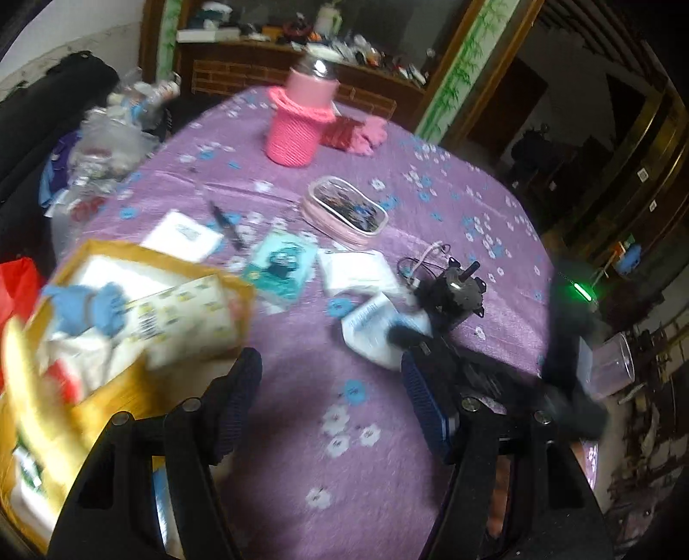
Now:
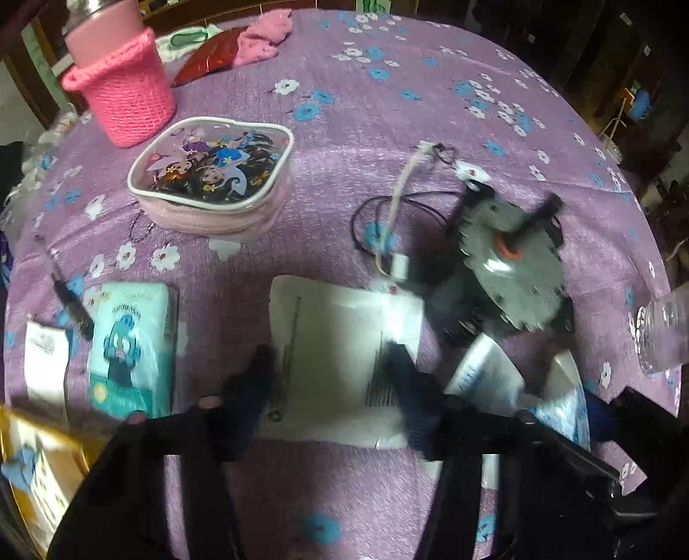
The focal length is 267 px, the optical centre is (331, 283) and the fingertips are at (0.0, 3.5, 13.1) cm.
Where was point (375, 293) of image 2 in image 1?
[403, 291]
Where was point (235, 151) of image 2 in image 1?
[363, 210]
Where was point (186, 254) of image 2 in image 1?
[320, 241]
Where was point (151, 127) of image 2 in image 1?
[298, 160]
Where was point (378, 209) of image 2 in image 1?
[410, 262]
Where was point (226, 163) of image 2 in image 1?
[358, 212]
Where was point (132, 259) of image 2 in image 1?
[284, 228]
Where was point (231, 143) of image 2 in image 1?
[361, 205]
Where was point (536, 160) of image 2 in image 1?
[494, 272]
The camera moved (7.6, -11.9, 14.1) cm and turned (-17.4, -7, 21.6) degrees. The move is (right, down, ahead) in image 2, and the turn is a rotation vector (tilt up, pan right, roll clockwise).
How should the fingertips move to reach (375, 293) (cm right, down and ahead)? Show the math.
In image 1: (403, 291)
Lens distortion: small
Corrected for the turn = (403, 291) rotated by (17.4, 7, -21.6) degrees = (425, 171)
Disparity in y = 171 - 293 = -122 px
Pixels from centre = 171 - 283 = -112 px
Depth = (focal length * move down - pixels from centre * move ahead) / disparity = (267 * (-11.9) - (-112) * 14.1) / (-122) = (-3177.3 - (-1579.2)) / (-122) = -1598.1 / (-122) = 13.1 cm
Right of the camera = (x - centre x) * depth / focal length = (375 - 331) * 13.1 / 267 = 2.2 cm
Down from the camera = (y - centre y) * depth / focal length = (293 - 283) * 13.1 / 267 = 0.5 cm
Offset = (right, down, depth) - fingertips = (2.2, 0.5, 13.1) - (0.0, 3.5, 13.1) = (2.2, -3.0, 0.0) cm
Is that point where the fingertips would close? no
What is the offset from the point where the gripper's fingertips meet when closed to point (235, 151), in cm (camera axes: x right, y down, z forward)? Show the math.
In image 1: (363, 210)
Lens distortion: too large to triangulate
Depth by eye ≈ 13.3 cm
Right of the camera ≈ -5.5 cm
Down from the camera ≈ -7.5 cm
Offset = (right, down, depth) - fingertips = (-5.5, -7.5, 13.3) - (0.0, 3.5, 13.1) = (-5.5, -11.0, 0.2) cm
Is that point where the fingertips would close? no
